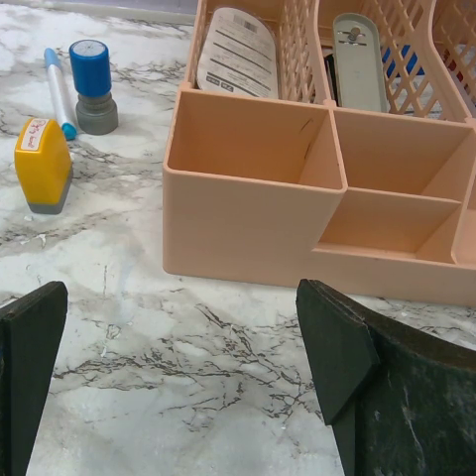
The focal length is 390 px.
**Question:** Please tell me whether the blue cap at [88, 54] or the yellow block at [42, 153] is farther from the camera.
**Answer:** blue cap

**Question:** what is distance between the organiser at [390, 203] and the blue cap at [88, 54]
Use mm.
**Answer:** 219

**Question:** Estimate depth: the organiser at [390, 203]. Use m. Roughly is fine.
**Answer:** 0.22

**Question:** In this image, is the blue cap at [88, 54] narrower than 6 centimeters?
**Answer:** yes

